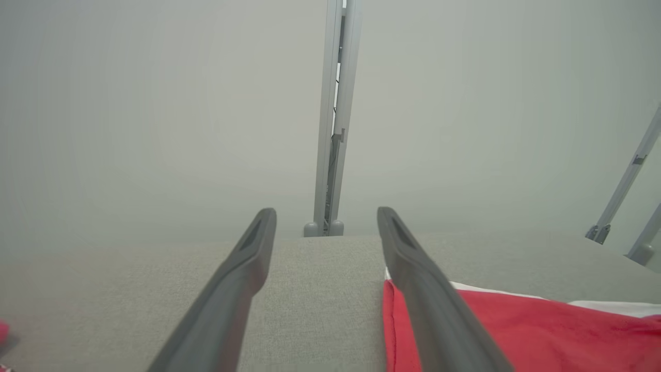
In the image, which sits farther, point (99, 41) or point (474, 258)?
point (99, 41)

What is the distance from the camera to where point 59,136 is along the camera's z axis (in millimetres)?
517

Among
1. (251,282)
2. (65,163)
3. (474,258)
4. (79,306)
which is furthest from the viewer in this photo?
(65,163)

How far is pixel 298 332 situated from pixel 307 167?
0.450 meters

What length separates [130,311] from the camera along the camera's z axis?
0.842 ft

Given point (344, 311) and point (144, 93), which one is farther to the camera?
point (144, 93)

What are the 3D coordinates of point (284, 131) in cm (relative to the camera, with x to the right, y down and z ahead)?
(-10.7, -15.4, 59.7)

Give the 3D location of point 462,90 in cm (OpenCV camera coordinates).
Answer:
(33.1, -26.6, 62.7)

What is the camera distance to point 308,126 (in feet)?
1.979

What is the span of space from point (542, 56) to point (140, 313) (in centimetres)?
94.0

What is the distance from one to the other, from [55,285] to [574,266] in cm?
73.4

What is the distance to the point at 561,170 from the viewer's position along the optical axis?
759 millimetres

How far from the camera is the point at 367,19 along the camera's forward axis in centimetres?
53.7

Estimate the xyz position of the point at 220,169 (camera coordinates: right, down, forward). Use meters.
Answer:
(-0.263, -0.066, 0.608)

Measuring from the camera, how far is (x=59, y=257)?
337mm

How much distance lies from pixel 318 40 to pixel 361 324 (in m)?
0.540

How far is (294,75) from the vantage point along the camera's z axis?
0.552 m

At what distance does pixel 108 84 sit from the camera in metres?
0.497

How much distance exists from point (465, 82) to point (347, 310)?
2.033 ft

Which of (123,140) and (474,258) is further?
(123,140)

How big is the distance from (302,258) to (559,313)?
29.2 centimetres

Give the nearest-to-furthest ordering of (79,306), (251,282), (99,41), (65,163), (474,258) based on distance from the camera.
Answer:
1. (251,282)
2. (79,306)
3. (474,258)
4. (99,41)
5. (65,163)

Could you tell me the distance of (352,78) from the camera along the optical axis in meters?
0.583
